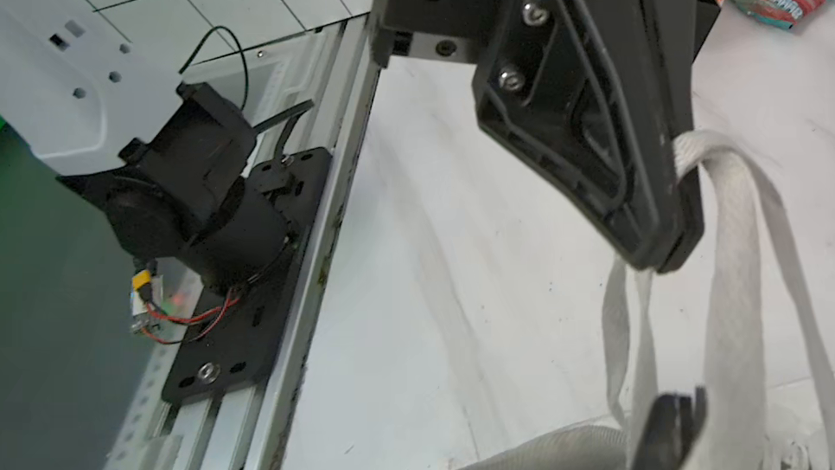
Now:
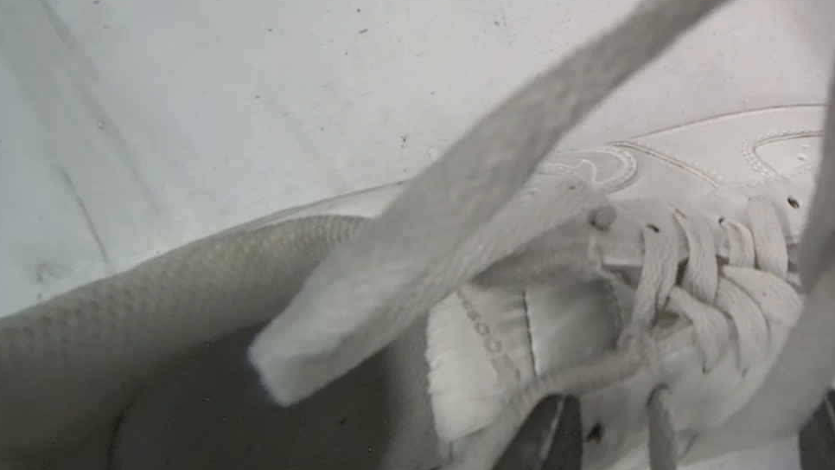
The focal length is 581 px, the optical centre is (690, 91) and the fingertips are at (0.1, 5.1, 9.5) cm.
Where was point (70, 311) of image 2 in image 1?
out of view
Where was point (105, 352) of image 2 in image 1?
out of view
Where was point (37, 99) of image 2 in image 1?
[454, 362]
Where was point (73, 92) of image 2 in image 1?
[469, 359]
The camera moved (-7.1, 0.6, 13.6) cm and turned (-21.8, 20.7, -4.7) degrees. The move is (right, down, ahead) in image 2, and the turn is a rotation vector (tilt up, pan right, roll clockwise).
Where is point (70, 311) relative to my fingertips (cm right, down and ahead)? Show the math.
In image 1: out of view, so can't triangulate
Depth ≈ 10.5 cm
Right of the camera ≈ -11.3 cm
Down from the camera ≈ 3.7 cm
Offset = (right, down, depth) - fingertips = (-11.3, 3.7, 10.5) - (0.1, 5.1, 9.5) = (-11.4, -1.4, 1.0) cm
Between the fingers? no
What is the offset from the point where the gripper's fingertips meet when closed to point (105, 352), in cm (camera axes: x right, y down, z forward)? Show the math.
In image 1: out of view, so can't triangulate
Depth ≈ 10.9 cm
Right of the camera ≈ -11.0 cm
Down from the camera ≈ 4.6 cm
Offset = (right, down, depth) - fingertips = (-11.0, 4.6, 10.9) - (0.1, 5.1, 9.5) = (-11.1, -0.5, 1.4) cm
Between the fingers? no
